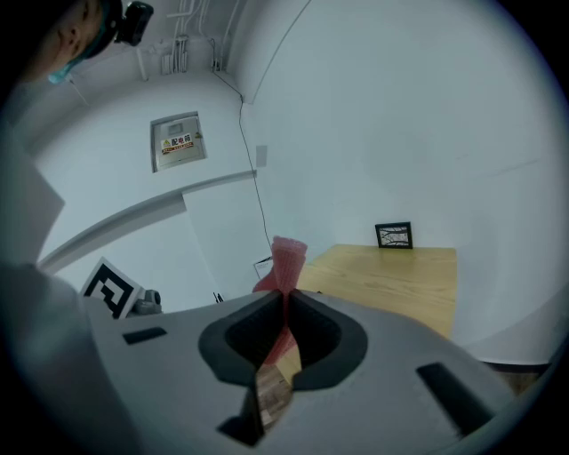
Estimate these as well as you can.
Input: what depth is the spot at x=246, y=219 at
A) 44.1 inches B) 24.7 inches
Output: A
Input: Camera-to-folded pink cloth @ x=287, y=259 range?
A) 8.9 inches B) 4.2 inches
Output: B
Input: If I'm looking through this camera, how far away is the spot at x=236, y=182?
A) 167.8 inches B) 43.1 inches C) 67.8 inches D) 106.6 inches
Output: B
